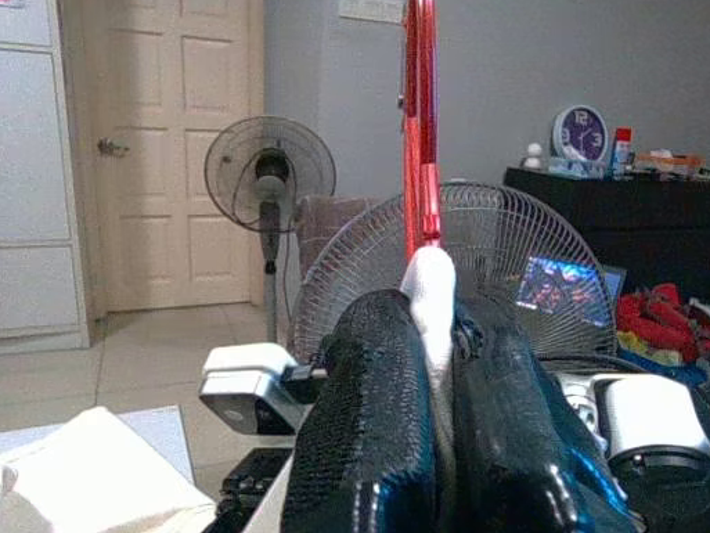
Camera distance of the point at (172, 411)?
64.9 centimeters
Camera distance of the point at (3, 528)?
36.2 centimeters
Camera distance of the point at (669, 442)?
30.3 centimeters
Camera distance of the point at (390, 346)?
7.4 centimeters
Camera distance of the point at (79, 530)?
43.0 centimeters
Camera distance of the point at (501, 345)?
7.5 centimeters
